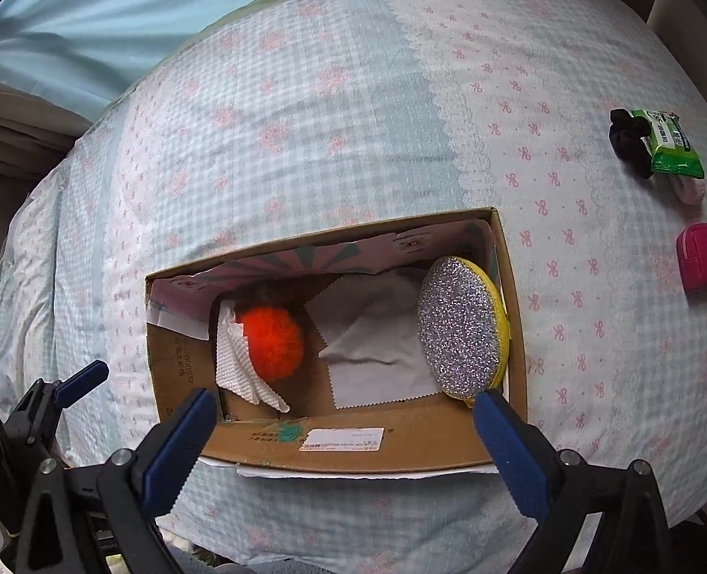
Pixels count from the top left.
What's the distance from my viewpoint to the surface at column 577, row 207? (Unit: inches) 9.5 inches
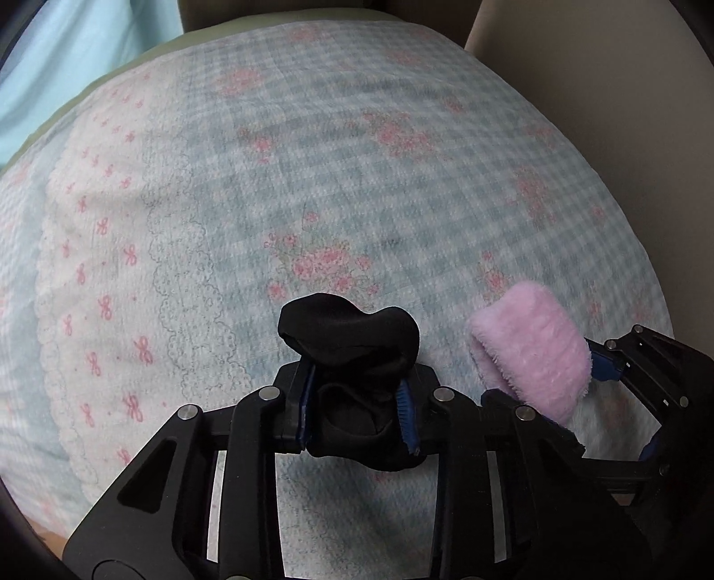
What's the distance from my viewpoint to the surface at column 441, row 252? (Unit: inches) 5.8 inches
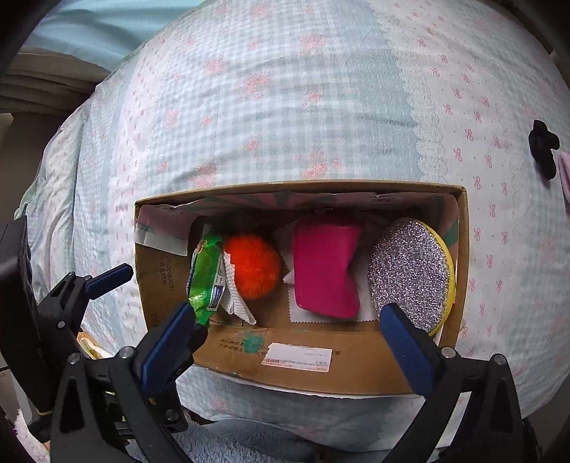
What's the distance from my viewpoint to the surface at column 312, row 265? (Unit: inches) 7.9 inches
